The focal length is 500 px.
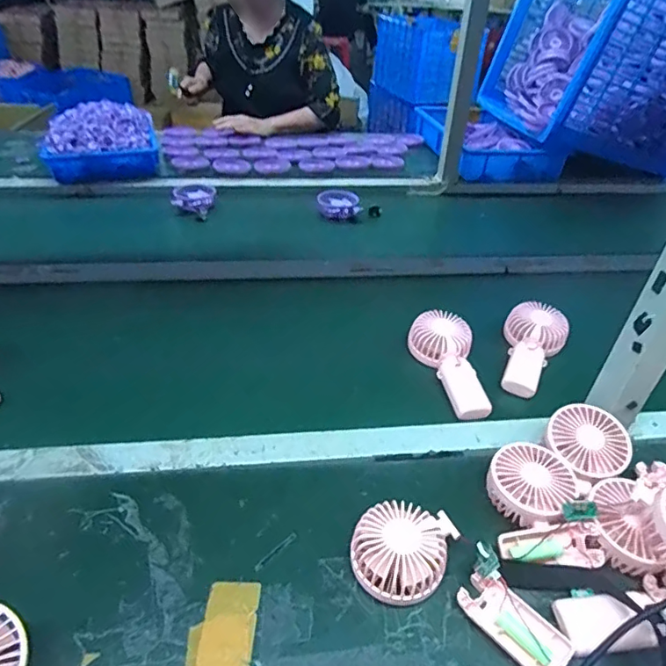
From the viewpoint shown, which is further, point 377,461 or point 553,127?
point 553,127

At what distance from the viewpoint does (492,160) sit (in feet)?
4.252

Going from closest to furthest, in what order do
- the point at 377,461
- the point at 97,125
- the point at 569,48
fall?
the point at 377,461
the point at 97,125
the point at 569,48

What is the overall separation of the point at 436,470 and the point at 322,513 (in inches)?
5.55

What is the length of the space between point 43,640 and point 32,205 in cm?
106.8

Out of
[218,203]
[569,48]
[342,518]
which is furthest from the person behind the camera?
[569,48]

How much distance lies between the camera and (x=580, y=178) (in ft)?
4.522

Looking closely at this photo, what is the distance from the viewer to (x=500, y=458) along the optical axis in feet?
1.795

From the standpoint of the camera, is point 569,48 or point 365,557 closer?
point 365,557

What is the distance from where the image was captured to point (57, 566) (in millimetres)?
474

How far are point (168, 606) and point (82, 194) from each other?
1054 mm

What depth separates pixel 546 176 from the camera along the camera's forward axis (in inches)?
53.33

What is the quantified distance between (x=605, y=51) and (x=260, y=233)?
3.170 feet

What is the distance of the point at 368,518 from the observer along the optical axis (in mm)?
475

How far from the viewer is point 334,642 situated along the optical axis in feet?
1.412

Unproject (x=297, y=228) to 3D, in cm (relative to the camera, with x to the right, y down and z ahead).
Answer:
(-7.9, -23.2, 111.2)

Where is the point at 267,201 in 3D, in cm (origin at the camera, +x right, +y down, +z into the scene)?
(-14.9, -30.0, 114.7)

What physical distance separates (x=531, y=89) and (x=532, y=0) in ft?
0.972

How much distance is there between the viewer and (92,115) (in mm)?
1292

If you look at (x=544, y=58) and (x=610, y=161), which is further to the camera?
(x=544, y=58)

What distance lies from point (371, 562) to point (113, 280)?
66.8cm

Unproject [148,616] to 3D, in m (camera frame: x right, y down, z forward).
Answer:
(-0.162, 0.248, 0.441)

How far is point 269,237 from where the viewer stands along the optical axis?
106.2cm
